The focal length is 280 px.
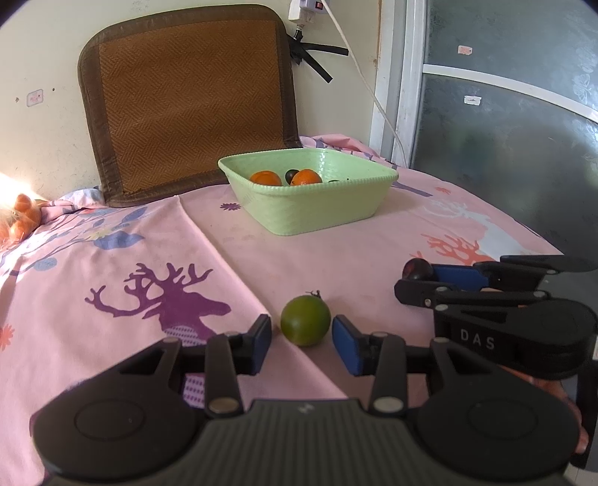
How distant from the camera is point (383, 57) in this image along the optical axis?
552 millimetres

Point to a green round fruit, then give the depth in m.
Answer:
[305,320], 0.145 m

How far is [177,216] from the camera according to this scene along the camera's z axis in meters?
0.298

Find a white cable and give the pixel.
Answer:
(358, 68)

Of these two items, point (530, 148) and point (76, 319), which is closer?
point (76, 319)

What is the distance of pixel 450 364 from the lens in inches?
2.90

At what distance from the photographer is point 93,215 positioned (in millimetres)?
320

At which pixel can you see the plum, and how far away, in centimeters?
[418, 268], 19.6 centimeters

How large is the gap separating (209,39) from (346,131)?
15.68 inches

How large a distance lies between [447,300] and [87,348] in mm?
227

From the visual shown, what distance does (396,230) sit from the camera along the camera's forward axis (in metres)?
0.291

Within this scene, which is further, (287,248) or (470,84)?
(470,84)

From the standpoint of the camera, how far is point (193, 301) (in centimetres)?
18.3

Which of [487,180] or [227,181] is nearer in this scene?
[227,181]

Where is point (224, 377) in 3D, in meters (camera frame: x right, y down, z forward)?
(-0.023, 0.034, 0.072)

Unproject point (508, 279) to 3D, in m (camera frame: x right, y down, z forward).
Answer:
(0.143, 0.016, 0.159)

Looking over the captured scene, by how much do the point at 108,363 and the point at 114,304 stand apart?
0.188ft

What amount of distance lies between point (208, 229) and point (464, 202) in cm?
38.4

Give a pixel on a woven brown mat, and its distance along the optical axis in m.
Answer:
(187, 101), 0.388 m

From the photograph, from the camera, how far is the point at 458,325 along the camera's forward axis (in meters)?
0.118

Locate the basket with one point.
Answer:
[310,190]

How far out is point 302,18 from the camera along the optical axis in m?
0.390
